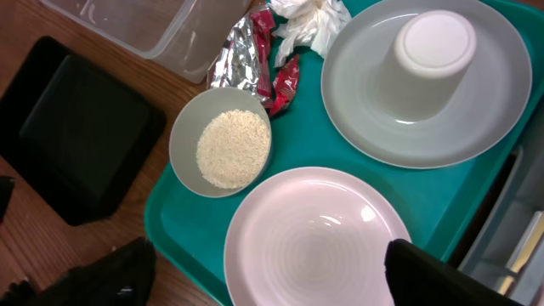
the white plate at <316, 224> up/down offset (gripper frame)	4.7 inches down
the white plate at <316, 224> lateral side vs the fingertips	Right
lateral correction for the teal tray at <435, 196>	Right
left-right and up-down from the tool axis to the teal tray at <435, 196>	6.3 inches right; 3.1 inches down
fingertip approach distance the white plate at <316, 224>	6.3 inches
